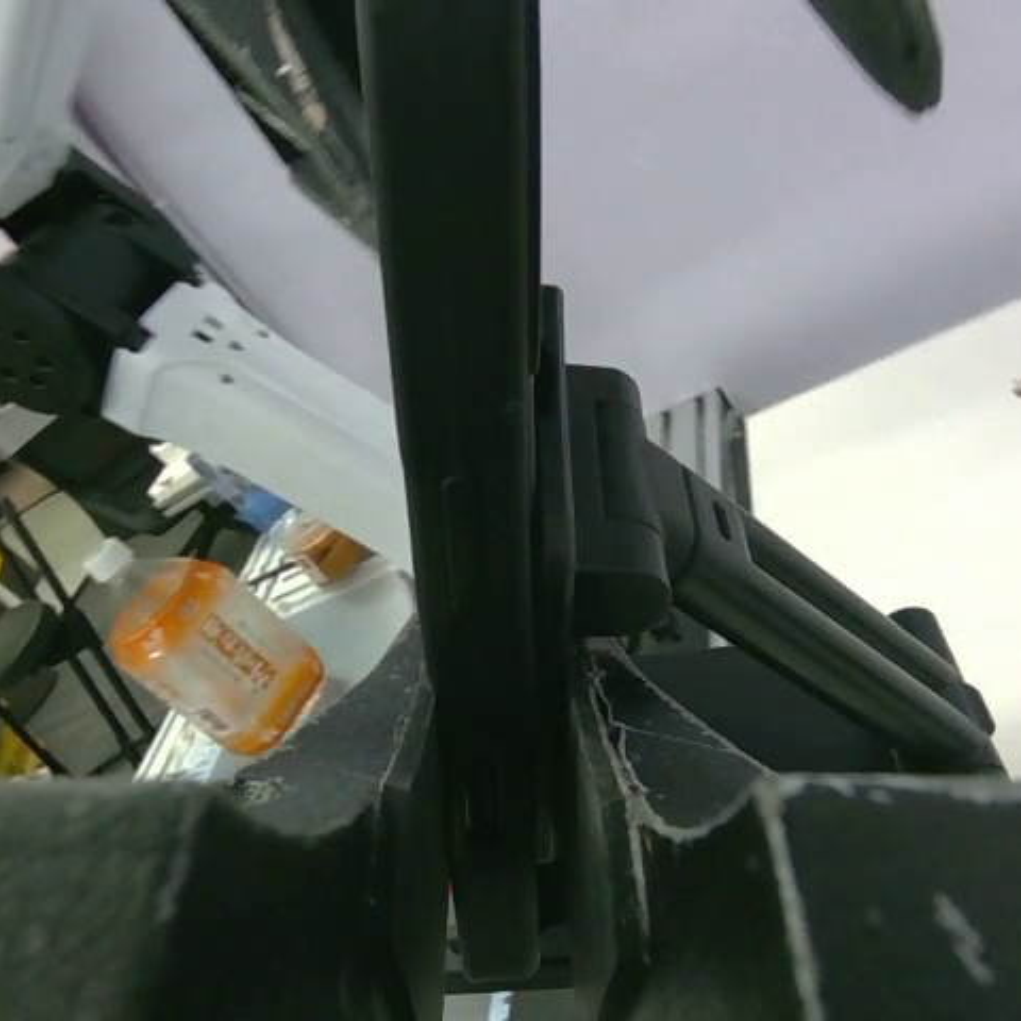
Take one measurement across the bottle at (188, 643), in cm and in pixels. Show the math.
Real size: about 9.8 cm
Opposite edges: (151, 690), (239, 583)
Apparent size = sqrt((239 - 151)^2 + (690 - 583)^2) = 139 px
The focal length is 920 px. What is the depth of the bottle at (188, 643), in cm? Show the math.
Depth = focal length * real size / apparent size = 920 * 9.8 / 139 = 64.9 cm
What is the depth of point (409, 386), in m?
0.083
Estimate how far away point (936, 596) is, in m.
0.461
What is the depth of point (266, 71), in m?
0.162
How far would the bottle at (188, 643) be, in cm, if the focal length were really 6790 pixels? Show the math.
Depth = focal length * real size / apparent size = 6790 * 9.8 / 139 = 478.7 cm
